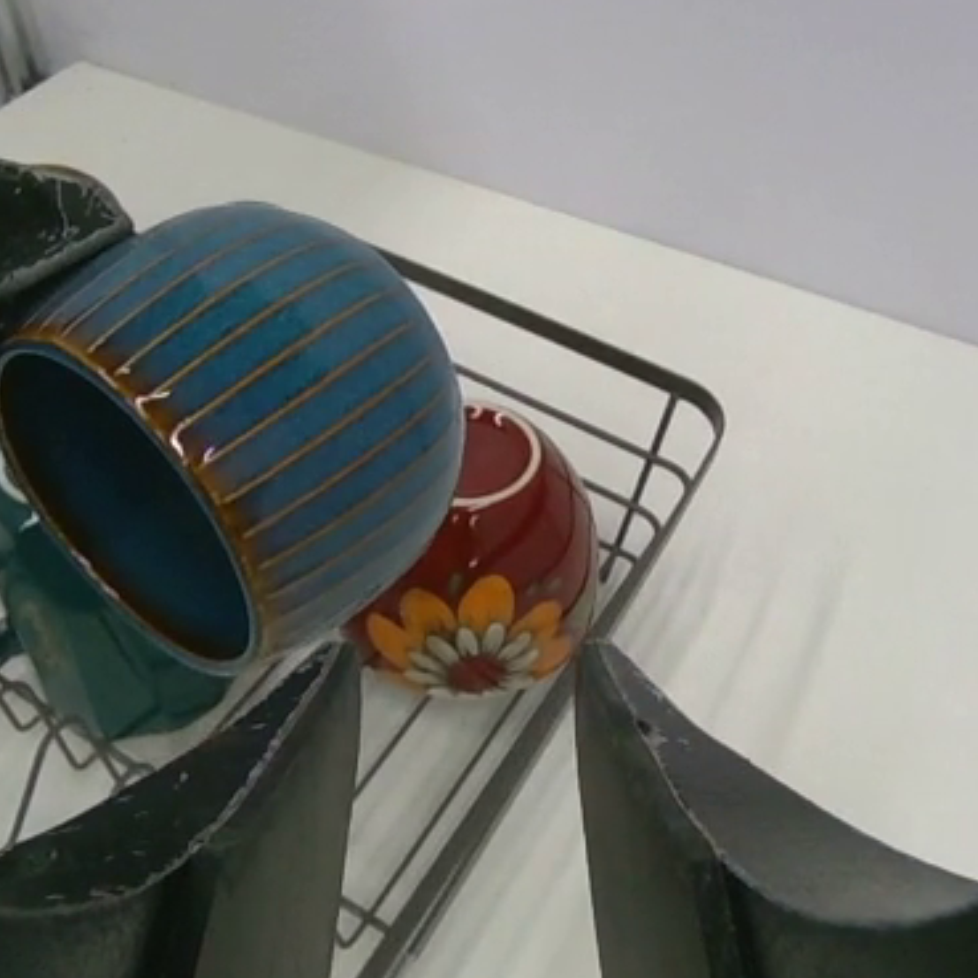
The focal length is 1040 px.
With respect to the gripper tips, the lateral displacement of the red patterned cup at pixel (486, 613) is 0.3cm to the right.
Along the gripper's pointing direction, the red patterned cup at pixel (486, 613) lies ahead of the fingertips by 13.6cm.
The lateral move that lines the hand up with the dark-blue striped cup at pixel (229, 406) is 3.8cm to the left.
The lateral correction needed for the teal mug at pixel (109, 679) is to the left.
